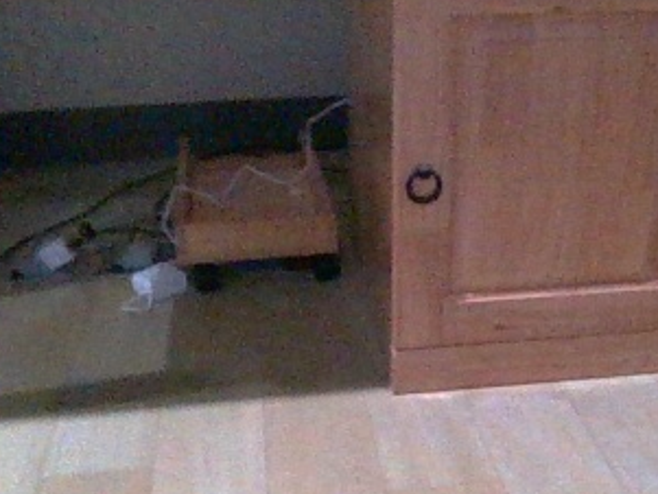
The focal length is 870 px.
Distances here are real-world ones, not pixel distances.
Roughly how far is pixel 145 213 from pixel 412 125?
0.87 meters

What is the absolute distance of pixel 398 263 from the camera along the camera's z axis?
1.02 meters

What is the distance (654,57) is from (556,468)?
459 mm

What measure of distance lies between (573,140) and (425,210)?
182 mm

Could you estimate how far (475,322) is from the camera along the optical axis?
1055mm

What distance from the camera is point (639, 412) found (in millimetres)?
1025

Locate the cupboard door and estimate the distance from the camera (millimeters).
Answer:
[562,134], 970 millimeters

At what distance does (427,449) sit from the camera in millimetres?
988

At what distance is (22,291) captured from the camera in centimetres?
144.9

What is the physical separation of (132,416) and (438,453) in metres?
0.39

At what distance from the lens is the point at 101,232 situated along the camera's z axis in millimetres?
1635

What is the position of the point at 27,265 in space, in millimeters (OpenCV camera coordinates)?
(-515, 35, 1536)

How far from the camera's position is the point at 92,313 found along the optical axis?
135.9 centimetres

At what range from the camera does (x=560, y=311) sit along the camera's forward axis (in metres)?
1.05

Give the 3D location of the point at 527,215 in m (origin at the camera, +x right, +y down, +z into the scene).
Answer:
(0.230, -0.036, 1.005)
